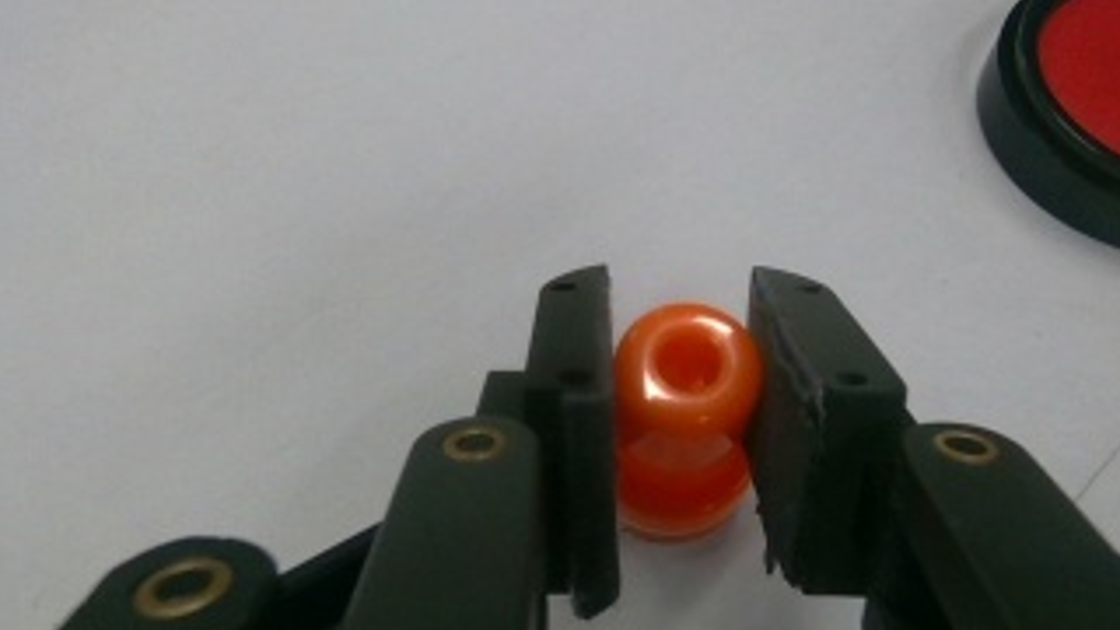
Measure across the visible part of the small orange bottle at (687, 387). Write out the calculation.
Physical size ≈ 3.4 cm
Opposite edges: (685, 302), (692, 537)
Size in pixels = √((692 - 685)² + (537 - 302)²) = 235 px
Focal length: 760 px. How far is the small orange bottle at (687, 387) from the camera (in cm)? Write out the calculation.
Depth = focal length × physical size / size in pixels = 760 × 3.4 / 235 = 11.0 cm
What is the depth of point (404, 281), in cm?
13.6
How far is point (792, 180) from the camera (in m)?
0.146
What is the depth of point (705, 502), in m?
0.106
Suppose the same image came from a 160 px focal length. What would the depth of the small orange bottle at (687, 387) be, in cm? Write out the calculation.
Depth = focal length × physical size / size in pixels = 160 × 3.4 / 235 = 2.3 cm
